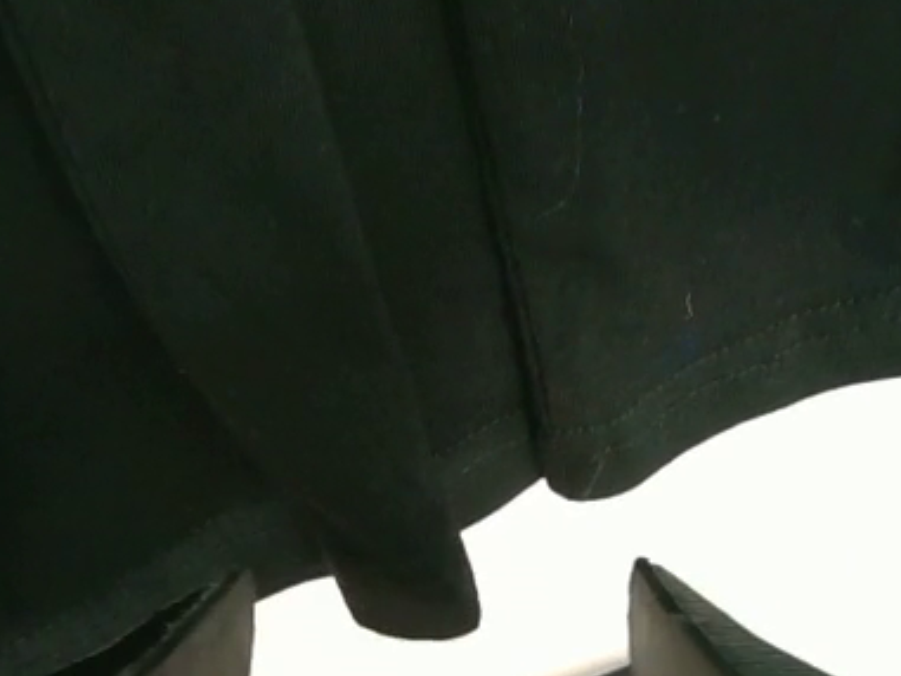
The lateral shift required before the jaws line up with the cloth near (154, 244) is 36mm to the left.
In the pointing direction, the distance still to close between the jaws and the cloth near (154, 244) is 17mm.
